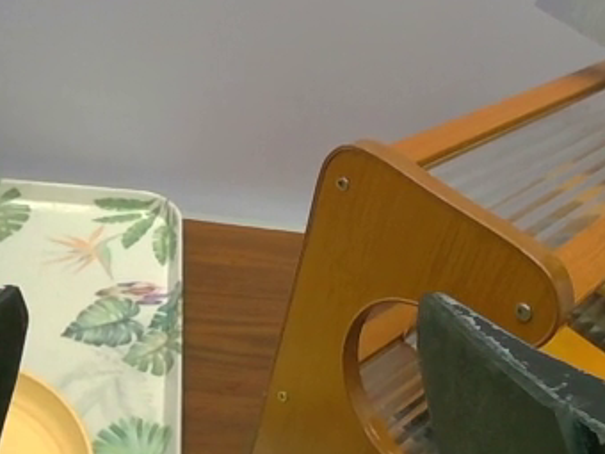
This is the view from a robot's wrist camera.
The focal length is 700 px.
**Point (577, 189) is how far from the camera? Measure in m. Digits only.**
0.315

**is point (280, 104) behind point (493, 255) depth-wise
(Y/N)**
Y

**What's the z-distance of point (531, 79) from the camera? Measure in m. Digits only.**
0.686

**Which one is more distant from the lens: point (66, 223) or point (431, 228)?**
point (66, 223)

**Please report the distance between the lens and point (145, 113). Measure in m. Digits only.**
0.683

